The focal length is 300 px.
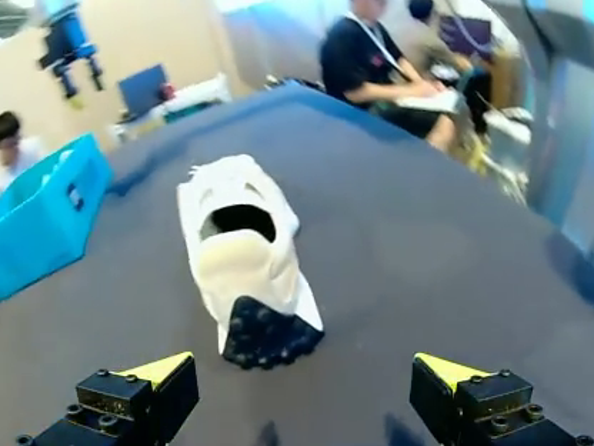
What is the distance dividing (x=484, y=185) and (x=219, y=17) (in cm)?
220.4

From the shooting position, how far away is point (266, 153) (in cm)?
57.0

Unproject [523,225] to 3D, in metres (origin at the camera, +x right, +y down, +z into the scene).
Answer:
(0.282, -0.003, 0.301)

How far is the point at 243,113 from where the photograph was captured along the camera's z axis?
0.836m

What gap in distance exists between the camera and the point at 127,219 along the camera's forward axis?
48.4 centimetres

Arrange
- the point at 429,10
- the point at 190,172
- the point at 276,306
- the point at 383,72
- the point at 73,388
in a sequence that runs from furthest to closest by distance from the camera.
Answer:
the point at 429,10 > the point at 383,72 > the point at 190,172 > the point at 73,388 > the point at 276,306

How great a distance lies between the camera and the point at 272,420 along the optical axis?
0.637ft

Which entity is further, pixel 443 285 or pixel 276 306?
pixel 443 285

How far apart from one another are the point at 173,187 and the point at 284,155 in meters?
0.218

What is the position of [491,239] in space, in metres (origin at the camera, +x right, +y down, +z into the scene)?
(0.224, 0.015, 0.295)

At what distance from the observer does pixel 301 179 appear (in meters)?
0.466

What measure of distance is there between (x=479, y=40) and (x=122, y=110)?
2.854m

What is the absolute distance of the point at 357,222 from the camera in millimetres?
361

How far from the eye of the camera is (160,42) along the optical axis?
1824 millimetres

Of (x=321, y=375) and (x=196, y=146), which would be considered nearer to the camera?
(x=321, y=375)

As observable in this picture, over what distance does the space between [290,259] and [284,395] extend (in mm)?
109

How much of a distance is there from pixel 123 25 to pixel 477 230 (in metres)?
2.565

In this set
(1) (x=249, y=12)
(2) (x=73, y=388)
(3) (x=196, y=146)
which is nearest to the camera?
(2) (x=73, y=388)

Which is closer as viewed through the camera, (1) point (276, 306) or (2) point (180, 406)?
(2) point (180, 406)

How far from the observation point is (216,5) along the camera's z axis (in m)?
1.726

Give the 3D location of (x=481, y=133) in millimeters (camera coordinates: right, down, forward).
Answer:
(1497, -757, 2062)

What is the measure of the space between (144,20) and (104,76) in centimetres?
55.5

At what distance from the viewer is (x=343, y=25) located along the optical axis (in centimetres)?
116.3
